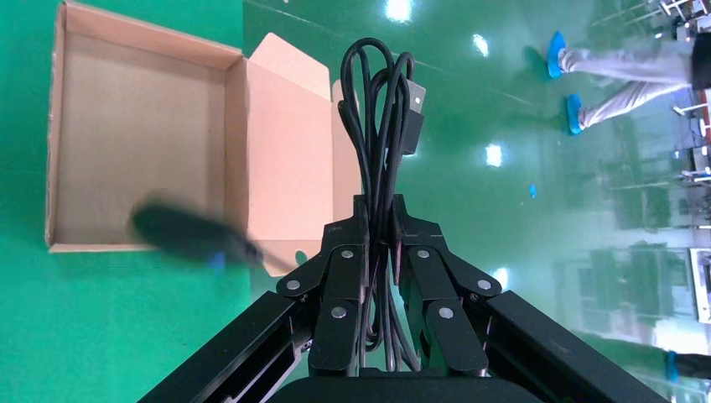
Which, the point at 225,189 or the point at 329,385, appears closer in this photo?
the point at 329,385

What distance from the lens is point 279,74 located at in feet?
1.57

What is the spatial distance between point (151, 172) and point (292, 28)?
29.5cm

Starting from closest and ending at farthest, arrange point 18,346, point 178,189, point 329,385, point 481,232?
point 329,385
point 18,346
point 178,189
point 481,232

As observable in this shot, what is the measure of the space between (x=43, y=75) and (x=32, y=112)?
3.8 centimetres

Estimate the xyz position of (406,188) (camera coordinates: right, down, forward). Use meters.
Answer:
(0.088, -0.031, 0.669)

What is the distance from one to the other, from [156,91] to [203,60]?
6.8cm

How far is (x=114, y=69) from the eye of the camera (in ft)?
1.29

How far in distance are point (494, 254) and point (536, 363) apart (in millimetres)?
799

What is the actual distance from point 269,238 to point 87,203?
0.621 feet

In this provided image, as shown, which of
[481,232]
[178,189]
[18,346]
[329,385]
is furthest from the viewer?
[481,232]

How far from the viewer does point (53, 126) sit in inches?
13.37

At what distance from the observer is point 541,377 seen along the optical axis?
81 millimetres

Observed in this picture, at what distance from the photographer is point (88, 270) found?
365 millimetres

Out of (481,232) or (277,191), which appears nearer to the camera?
(277,191)

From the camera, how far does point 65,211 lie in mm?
355

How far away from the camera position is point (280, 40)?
1.594ft

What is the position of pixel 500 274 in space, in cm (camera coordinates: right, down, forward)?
(32.9, 15.7, 83.8)

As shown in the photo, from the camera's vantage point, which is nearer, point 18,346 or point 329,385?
point 329,385

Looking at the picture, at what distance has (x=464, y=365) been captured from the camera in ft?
0.24

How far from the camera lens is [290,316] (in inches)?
3.68

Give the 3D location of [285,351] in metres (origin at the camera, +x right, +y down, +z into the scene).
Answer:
(-0.018, 0.037, 0.093)

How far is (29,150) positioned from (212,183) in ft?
0.56
